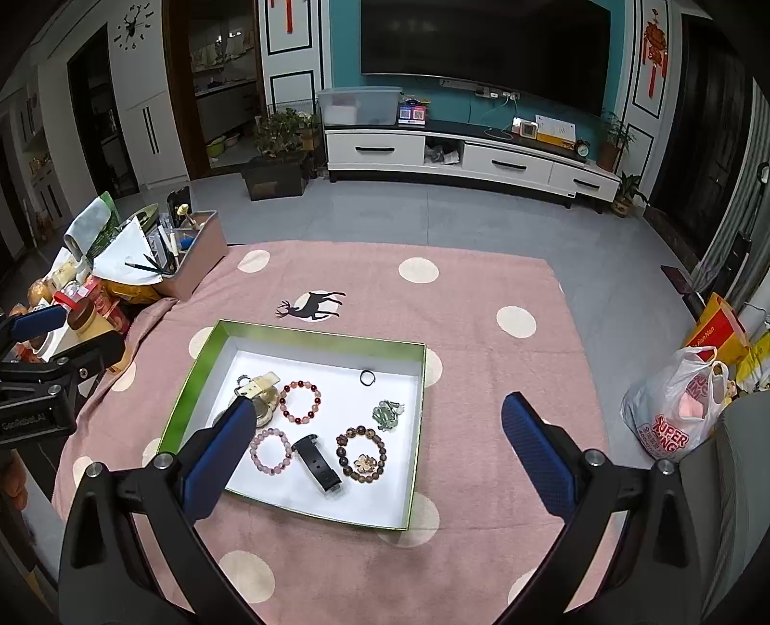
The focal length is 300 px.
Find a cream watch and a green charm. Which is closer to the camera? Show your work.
Cream watch: pixel (256, 384), depth: about 31.4 cm
Green charm: pixel (388, 413), depth: about 35.1 cm
Compare the depths: 31.4 < 35.1
Closer to the camera: cream watch
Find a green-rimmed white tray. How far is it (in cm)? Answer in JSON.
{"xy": [201, 364], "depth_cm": 32.3}
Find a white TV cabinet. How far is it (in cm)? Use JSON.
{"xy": [471, 153], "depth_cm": 154.6}
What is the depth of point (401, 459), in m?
0.311
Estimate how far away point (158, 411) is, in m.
0.333
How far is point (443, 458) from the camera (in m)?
0.312
